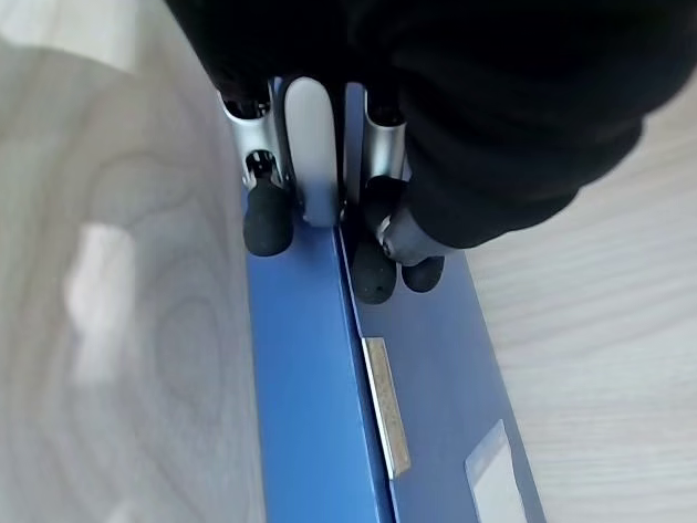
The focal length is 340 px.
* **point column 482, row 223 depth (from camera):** 2.7 inches
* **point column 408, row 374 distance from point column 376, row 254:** 2.2 inches
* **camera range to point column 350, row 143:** 5.4 inches
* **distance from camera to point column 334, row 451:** 4.3 inches
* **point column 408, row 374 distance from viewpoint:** 5.3 inches
